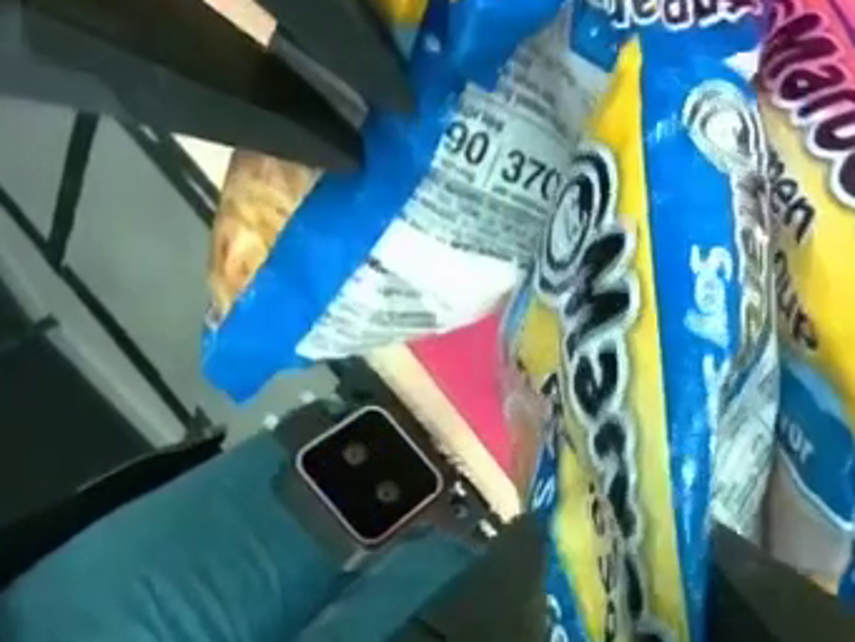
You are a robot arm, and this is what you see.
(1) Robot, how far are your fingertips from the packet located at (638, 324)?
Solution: It's 3.2 centimetres.
